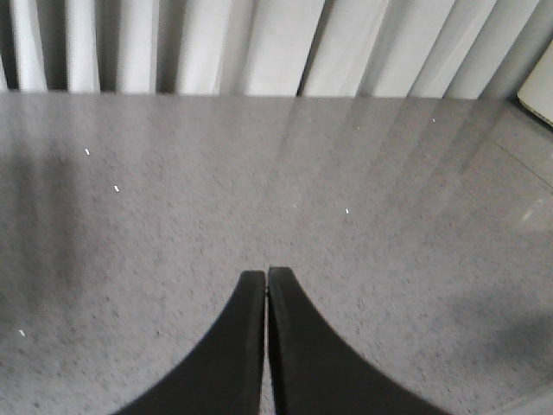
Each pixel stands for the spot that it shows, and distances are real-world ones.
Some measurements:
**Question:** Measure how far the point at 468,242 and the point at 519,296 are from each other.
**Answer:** I get 10 cm.

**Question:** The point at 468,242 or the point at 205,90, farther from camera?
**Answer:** I'd go with the point at 205,90.

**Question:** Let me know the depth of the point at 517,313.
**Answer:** Roughly 55 cm.

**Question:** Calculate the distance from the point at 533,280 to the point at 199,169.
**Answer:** Somewhere around 51 cm.

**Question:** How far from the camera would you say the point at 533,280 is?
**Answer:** Estimated at 61 cm.

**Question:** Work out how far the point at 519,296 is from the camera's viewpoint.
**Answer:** 57 cm, roughly.

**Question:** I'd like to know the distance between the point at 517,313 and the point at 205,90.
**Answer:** approx 61 cm

